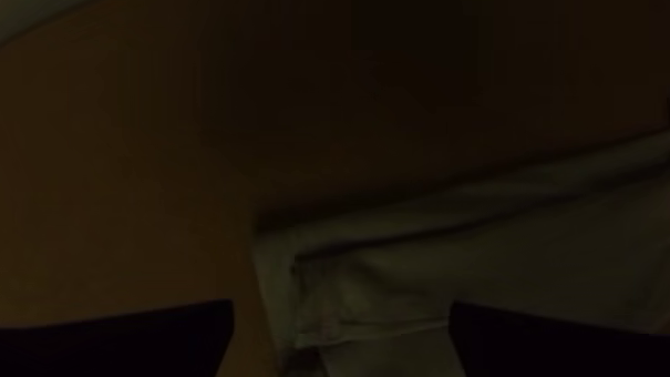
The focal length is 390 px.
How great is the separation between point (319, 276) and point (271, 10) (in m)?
0.171

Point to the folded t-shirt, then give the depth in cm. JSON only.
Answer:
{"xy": [544, 253], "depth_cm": 20.7}

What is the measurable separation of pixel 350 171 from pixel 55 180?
0.572 ft

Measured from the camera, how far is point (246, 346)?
178mm

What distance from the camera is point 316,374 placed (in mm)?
177

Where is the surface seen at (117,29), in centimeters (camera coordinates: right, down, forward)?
(-14.5, -10.9, 21.1)

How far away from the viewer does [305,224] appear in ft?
0.650

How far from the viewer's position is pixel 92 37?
0.679 ft

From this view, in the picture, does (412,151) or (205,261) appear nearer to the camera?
(205,261)

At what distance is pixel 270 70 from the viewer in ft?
0.719

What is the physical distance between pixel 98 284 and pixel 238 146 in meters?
0.109

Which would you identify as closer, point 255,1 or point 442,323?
point 442,323

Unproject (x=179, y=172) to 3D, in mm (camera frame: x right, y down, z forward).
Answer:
(-83, -9, 195)

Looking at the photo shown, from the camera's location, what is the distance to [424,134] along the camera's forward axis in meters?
0.224

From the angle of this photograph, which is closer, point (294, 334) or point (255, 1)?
point (294, 334)

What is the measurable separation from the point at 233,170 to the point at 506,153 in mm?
169

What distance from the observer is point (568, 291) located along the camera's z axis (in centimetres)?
20.3

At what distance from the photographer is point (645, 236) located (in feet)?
0.725
